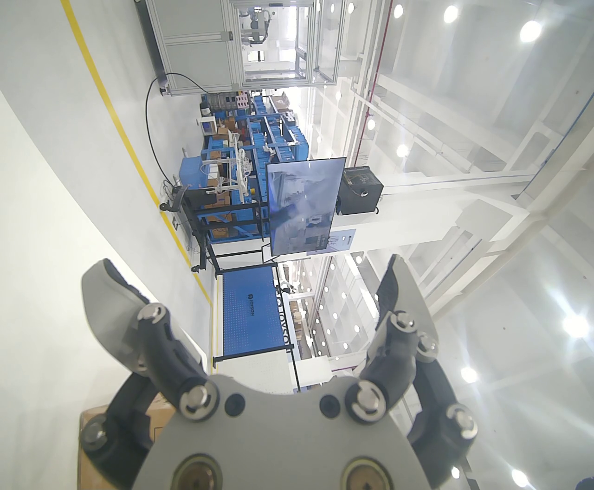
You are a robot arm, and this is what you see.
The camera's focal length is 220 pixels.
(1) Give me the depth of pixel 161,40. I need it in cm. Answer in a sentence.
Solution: Seen from the camera, pixel 161,40 lies at a depth of 204.5cm.
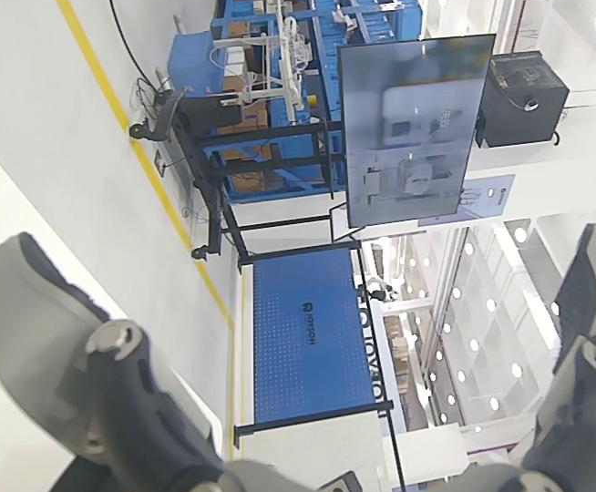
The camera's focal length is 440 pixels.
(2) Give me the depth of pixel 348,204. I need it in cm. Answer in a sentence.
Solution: Seen from the camera, pixel 348,204 lies at a depth of 292.5cm.
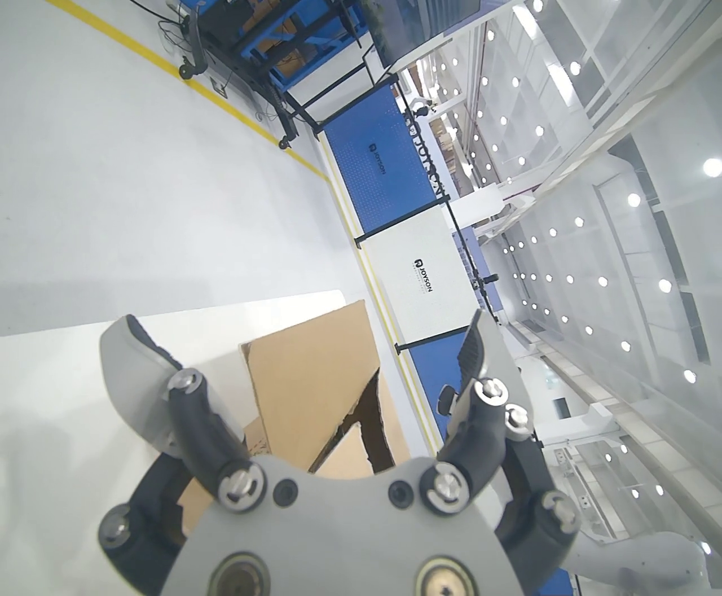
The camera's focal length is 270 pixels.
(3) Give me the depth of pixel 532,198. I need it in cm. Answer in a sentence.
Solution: Seen from the camera, pixel 532,198 lies at a depth of 608.1cm.
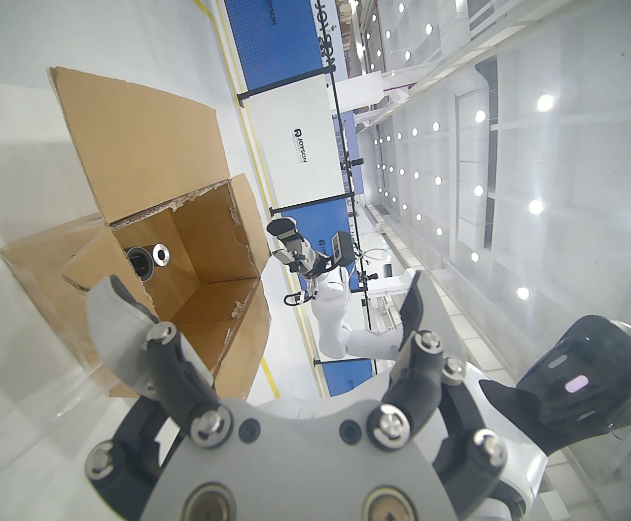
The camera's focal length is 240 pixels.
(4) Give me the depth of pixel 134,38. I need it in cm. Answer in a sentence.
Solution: Seen from the camera, pixel 134,38 lies at a depth of 121.4cm.
